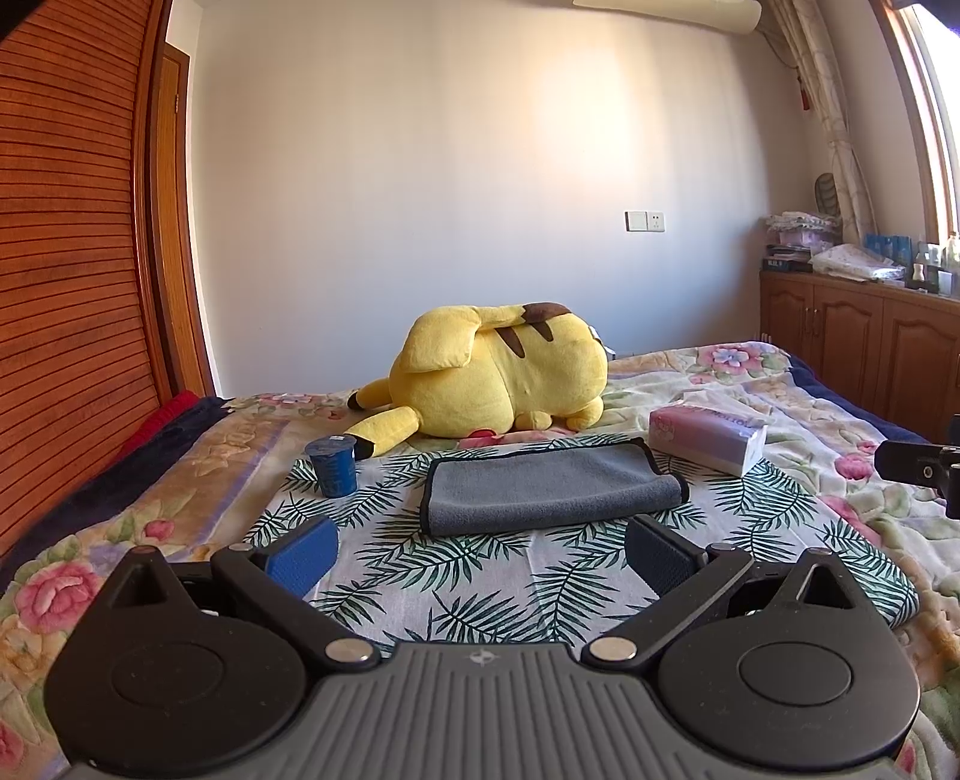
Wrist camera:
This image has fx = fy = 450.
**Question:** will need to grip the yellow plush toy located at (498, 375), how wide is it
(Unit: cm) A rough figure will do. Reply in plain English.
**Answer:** The estimated width of the yellow plush toy located at (498, 375) is 21cm.

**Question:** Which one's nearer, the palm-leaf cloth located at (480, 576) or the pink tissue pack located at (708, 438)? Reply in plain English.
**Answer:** Of the palm-leaf cloth located at (480, 576) and the pink tissue pack located at (708, 438), the shallower in depth is the palm-leaf cloth.

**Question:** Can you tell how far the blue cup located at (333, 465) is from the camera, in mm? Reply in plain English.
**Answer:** The camera sees the blue cup located at (333, 465) at a depth of 515mm.

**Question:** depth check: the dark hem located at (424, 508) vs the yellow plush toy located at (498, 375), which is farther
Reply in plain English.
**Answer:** In this photo, of the dark hem located at (424, 508) and the yellow plush toy located at (498, 375), the more distant one is the yellow plush toy.

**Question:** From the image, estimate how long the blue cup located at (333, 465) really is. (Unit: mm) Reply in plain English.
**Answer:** Lengthwise, the blue cup located at (333, 465) comes in at around 77mm.

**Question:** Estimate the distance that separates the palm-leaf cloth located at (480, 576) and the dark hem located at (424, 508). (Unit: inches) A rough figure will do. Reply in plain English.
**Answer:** The distance separating the palm-leaf cloth located at (480, 576) and the dark hem located at (424, 508) is roughly 4in.

